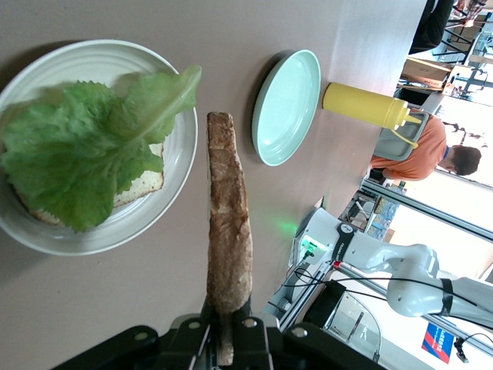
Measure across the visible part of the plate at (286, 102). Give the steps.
Real size ~ 19.5 cm
Edge pixels: (266, 163), (304, 50)
Size in the image = sqrt((304 - 266)**2 + (163 - 50)**2) = 119 px
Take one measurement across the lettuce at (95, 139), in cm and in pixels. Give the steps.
Real size ~ 16.6 cm
Edge pixels: (24, 198), (175, 74)
Size in the image = sqrt((175 - 24)**2 + (198 - 74)**2) = 195 px
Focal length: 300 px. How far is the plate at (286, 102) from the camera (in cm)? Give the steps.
Distance = focal length * real size / size in the image = 300 * 19.5 / 119 = 49.2 cm
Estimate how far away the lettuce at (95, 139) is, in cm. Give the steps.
Distance = focal length * real size / size in the image = 300 * 16.6 / 195 = 25.5 cm
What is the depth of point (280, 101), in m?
0.519
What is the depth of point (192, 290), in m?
0.547
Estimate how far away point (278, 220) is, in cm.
76.7
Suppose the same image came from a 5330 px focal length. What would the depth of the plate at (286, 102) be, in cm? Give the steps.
Distance = focal length * real size / size in the image = 5330 * 19.5 / 119 = 873.4 cm
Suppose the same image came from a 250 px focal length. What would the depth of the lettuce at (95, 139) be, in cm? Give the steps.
Distance = focal length * real size / size in the image = 250 * 16.6 / 195 = 21.3 cm
